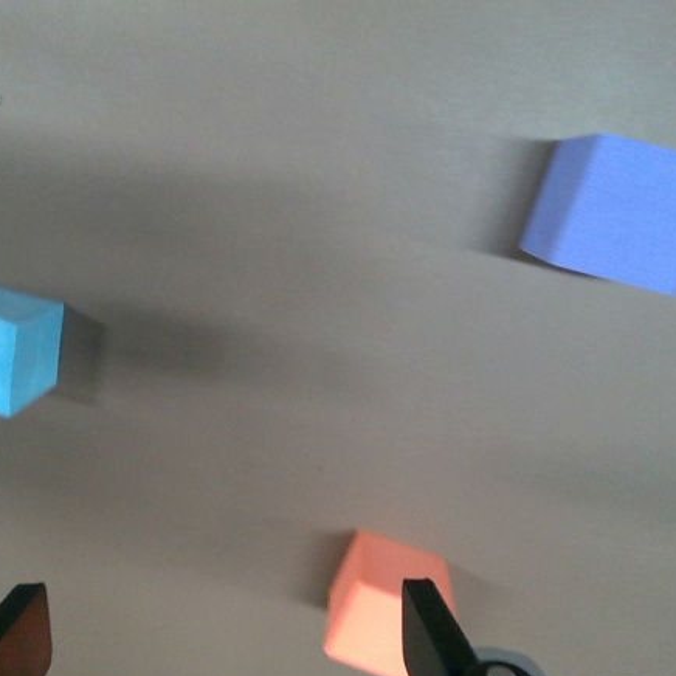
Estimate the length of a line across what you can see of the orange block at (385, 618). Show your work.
True span ~ 8.2 cm
Opposite edges: (366, 670), (412, 548)
Span in the image = sqrt((412 - 366)**2 + (670 - 548)**2) = 130 px
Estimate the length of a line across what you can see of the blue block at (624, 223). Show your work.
True span ~ 6.0 cm
Opposite edges: (610, 278), (645, 143)
Span in the image = sqrt((645 - 610)**2 + (278 - 143)**2) = 139 px
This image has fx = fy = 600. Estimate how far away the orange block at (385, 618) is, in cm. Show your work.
Depth = focal length * true span / span in the image = 600 * 8.2 / 130 = 37.8 cm
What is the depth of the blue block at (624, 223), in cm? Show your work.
Depth = focal length * true span / span in the image = 600 * 6.0 / 139 = 25.9 cm
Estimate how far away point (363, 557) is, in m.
0.385
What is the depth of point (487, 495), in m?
0.389
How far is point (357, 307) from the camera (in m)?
0.364
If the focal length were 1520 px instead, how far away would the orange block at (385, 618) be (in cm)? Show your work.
Depth = focal length * true span / span in the image = 1520 * 8.2 / 130 = 95.9 cm
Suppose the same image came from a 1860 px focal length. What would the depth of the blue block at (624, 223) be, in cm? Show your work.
Depth = focal length * true span / span in the image = 1860 * 6.0 / 139 = 80.3 cm
